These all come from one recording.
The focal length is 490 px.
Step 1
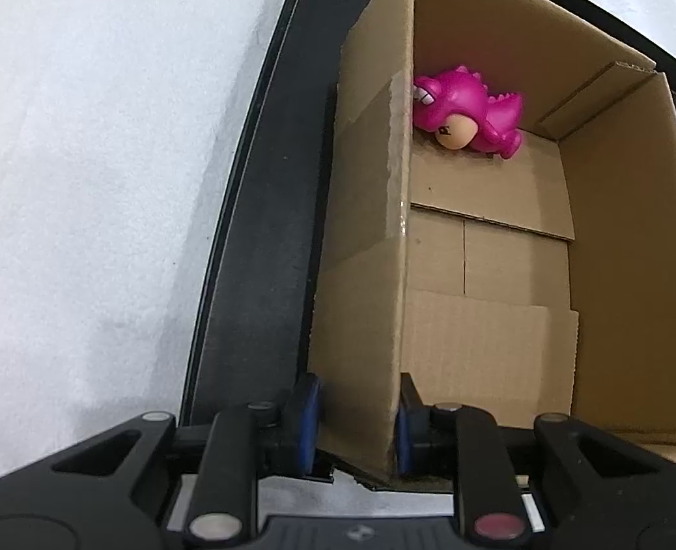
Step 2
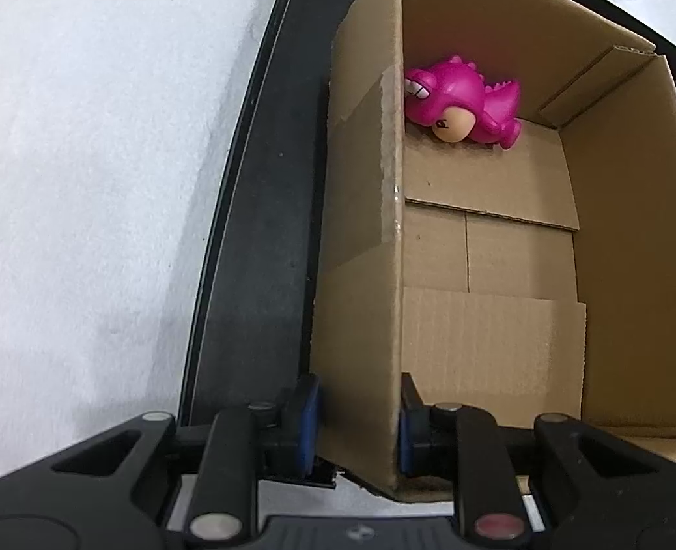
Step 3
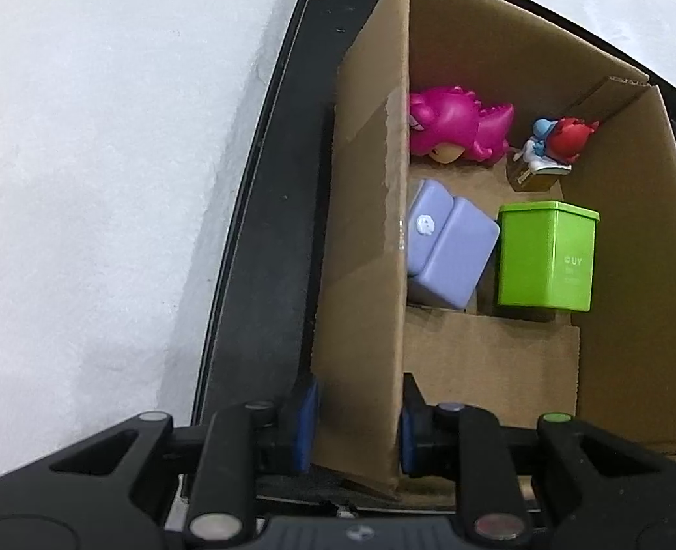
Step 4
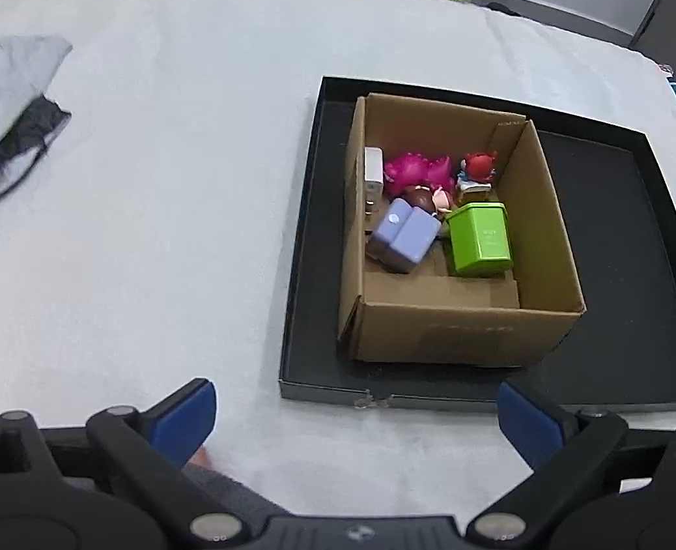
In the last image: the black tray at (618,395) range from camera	373mm
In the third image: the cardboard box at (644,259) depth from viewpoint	206mm
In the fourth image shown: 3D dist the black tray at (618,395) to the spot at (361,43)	509mm
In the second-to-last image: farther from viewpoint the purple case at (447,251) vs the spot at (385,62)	the purple case at (447,251)
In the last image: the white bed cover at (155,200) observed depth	439mm
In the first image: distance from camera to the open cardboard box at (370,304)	145mm
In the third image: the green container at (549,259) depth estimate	206mm
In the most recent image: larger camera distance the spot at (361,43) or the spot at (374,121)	the spot at (361,43)
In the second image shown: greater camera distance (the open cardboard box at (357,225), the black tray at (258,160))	the black tray
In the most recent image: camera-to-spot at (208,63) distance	549mm
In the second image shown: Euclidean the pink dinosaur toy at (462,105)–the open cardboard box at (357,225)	103mm
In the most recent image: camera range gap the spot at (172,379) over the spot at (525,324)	59mm
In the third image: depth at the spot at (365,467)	130mm
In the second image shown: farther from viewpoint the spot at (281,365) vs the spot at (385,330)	the spot at (281,365)
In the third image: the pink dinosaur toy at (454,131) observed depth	229mm
